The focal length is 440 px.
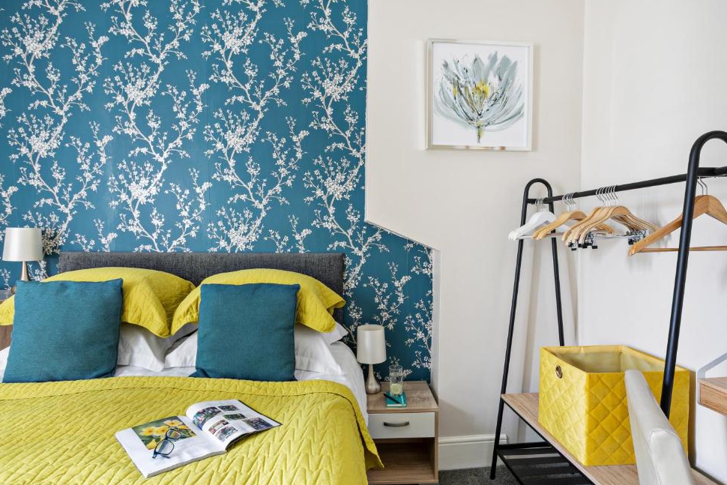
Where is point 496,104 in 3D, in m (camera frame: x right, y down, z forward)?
(0.72, -0.74, 2.40)

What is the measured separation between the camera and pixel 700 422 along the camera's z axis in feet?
5.23

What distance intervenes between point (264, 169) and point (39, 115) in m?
1.29

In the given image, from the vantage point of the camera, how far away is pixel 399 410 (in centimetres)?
219

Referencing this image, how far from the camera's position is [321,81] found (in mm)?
2505

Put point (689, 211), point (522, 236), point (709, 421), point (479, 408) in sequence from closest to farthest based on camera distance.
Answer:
point (689, 211) < point (709, 421) < point (522, 236) < point (479, 408)

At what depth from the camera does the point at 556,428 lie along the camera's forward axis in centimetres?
175

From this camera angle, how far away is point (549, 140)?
244 cm

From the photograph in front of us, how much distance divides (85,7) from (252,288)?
6.20 feet

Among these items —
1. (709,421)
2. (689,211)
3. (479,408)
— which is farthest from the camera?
(479,408)

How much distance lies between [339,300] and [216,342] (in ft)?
2.25

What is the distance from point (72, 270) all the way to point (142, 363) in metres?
0.80

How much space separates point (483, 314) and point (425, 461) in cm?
84

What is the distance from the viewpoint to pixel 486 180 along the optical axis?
2.42 meters

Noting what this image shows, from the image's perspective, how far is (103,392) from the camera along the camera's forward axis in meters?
1.73

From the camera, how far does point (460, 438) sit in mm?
2414

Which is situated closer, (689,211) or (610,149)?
(689,211)

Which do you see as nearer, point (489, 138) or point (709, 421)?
point (709, 421)

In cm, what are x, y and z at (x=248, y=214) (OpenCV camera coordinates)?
(-66, -16, 252)

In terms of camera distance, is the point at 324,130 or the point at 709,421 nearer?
the point at 709,421

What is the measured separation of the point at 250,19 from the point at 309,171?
2.94 ft

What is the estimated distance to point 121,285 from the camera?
2037mm

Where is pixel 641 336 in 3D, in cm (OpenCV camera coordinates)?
(121, 41, 193)
